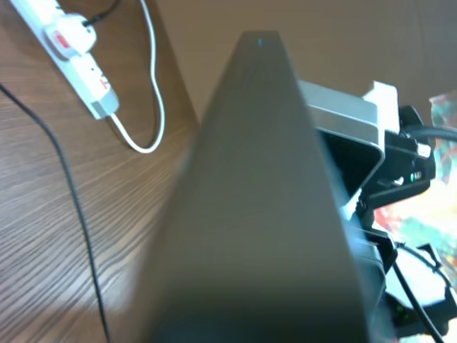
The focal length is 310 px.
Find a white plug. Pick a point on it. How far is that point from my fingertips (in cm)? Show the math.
Where the fingertips would meet: pixel (259, 281), depth ≈ 9.5 cm
White plug: pixel (72, 36), depth ≈ 41.7 cm
Forward = object depth − fingertip depth = 41.7 − 9.5 = 32.2 cm
Right of the fingertips ≈ -25.8 cm
Down from the fingertips ≈ -21.7 cm
Total distance = √(forward² + right² + down²) = √(32.2² + (-25.8)² + (-21.7)²) = 46.6 cm
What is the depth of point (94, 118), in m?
0.50
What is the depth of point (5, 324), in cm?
30.8
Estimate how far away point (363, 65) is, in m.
0.82
